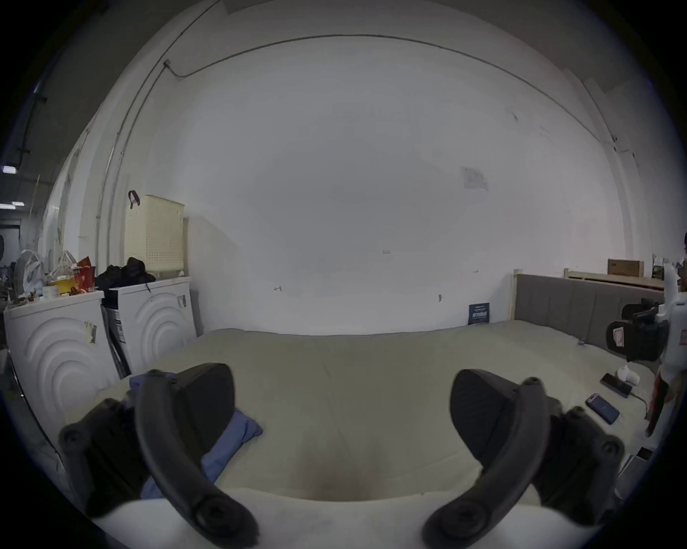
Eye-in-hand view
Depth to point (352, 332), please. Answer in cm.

around 117.2 cm

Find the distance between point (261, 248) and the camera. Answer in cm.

around 115.1 cm

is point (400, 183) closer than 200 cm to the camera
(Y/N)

Y

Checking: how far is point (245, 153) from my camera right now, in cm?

around 110.4 cm

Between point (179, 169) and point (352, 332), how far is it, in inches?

around 70.7 in

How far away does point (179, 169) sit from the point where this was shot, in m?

around 1.113 m

